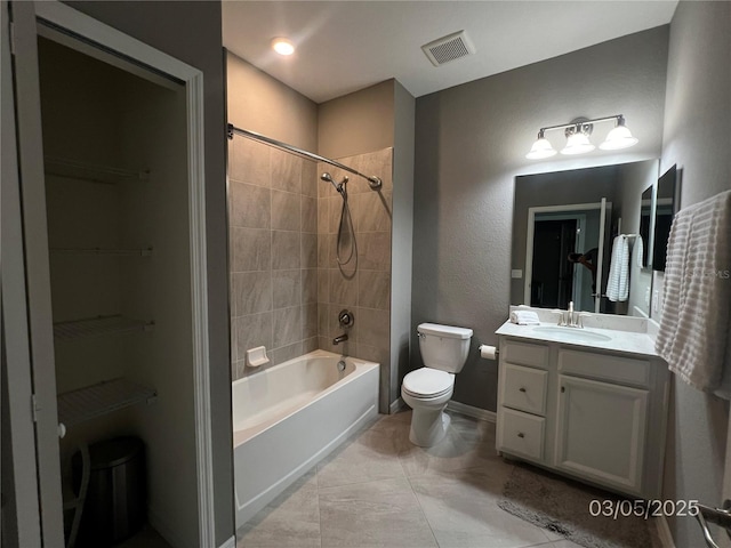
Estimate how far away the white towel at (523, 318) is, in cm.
226.8
